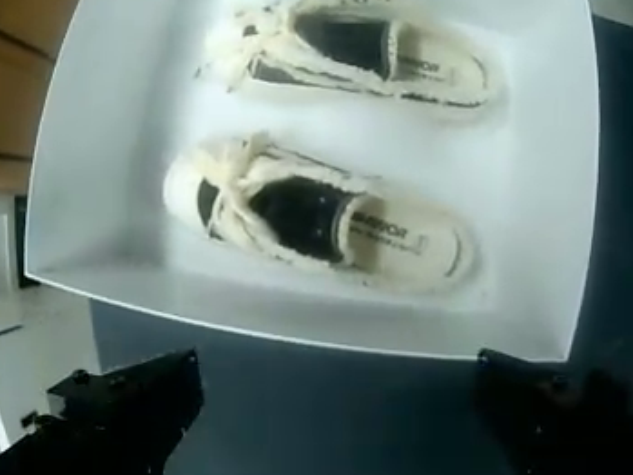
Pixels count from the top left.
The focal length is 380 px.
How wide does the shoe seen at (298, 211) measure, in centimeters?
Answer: I'd put it at 7.1 cm.
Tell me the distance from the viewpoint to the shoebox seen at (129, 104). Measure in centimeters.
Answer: Somewhere near 30.8 cm.
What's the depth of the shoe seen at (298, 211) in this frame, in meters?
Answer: Estimated at 0.276 m.
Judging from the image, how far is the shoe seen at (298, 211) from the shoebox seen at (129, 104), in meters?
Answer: Around 0.197 m.
